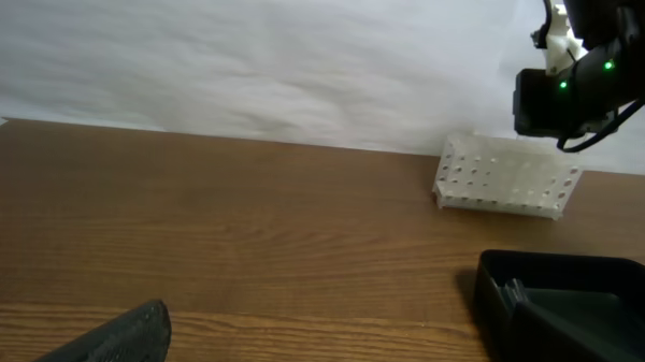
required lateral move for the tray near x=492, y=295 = Right
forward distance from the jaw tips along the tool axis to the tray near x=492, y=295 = 163 mm
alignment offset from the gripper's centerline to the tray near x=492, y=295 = 130 mm to the right / 138 mm down
